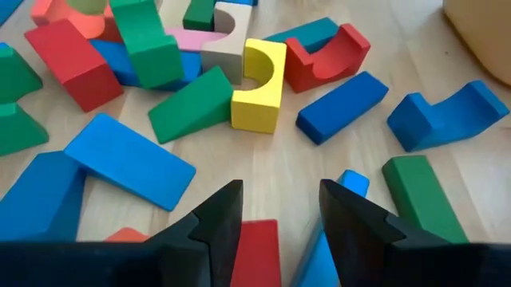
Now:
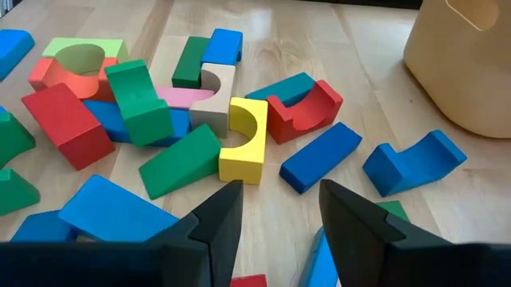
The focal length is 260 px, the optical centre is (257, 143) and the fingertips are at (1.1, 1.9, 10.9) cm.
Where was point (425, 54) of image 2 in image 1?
out of view
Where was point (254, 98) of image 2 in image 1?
[271, 40]
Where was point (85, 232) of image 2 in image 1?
[95, 171]
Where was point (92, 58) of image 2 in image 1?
out of view
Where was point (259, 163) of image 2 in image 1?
[275, 107]
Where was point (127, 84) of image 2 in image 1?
[134, 21]
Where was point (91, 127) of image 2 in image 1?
[96, 65]
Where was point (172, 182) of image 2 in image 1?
[182, 127]
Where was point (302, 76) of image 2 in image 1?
[325, 21]
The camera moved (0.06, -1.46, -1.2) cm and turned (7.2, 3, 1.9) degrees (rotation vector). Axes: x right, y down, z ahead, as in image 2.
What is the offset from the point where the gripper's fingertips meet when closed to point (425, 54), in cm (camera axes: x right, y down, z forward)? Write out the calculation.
Match in image 1: out of view, so can't triangulate
Depth ≈ 26.0 cm
Right of the camera ≈ 17.0 cm
Down from the camera ≈ -9.0 cm
From the fingertips = (right, down, depth) − fingertips = (17.0, -9.0, 26.0) − (1.1, 1.9, 10.9) = (15.9, -10.9, 15.1) cm
Between the fingers? no
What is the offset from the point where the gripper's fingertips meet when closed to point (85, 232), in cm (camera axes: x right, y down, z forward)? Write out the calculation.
Match in image 1: (95, 171)
Lens distortion: small
With the camera's turn undone = (95, 171) rotated by (-7.2, -3, -1.9) degrees = (73, 212)
Parallax in y = 212 − 232 = -20 px
Pixels from centre = 212 − 143 = 69 px
Depth = (focal length × move down − pixels from centre × move ahead) ÷ parallax = (260 × (-1.46) − 69 × (-1.2)) ÷ (-20) = (-379.6 − (-82.8)) ÷ (-20) = -296.8 ÷ (-20) = 14.8 cm
Right of the camera = (x − centre x) × depth ÷ focal length = (85 − 257) × 14.8 ÷ 260 = -9.8 cm
Down from the camera = (y − centre y) × depth ÷ focal length = (232 − 143) × 14.8 ÷ 260 = 5.1 cm
From the fingertips = (right, down, depth) − fingertips = (-9.8, 5.1, 14.8) − (1.1, 1.9, 10.9) = (-10.9, 3.2, 3.9) cm
Between the fingers? no
